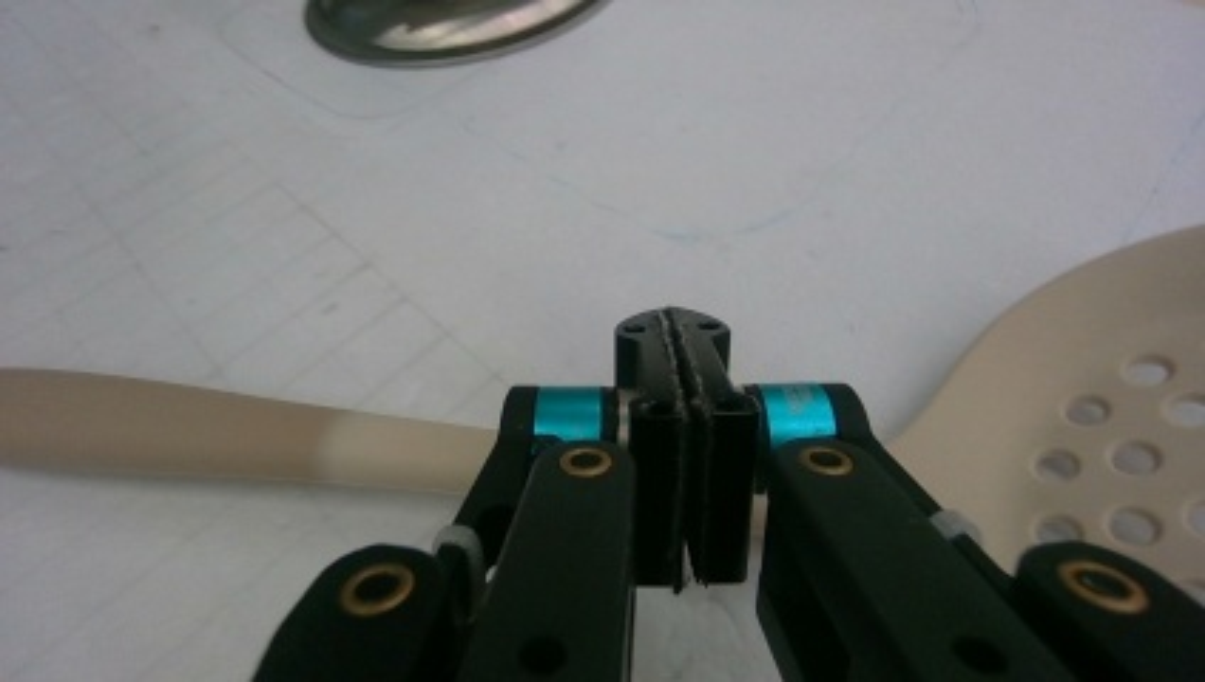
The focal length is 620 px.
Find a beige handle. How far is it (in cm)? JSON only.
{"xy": [89, 421], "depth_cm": 13.6}
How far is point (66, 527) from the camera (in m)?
0.135
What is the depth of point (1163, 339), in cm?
10.1
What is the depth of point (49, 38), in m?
0.288
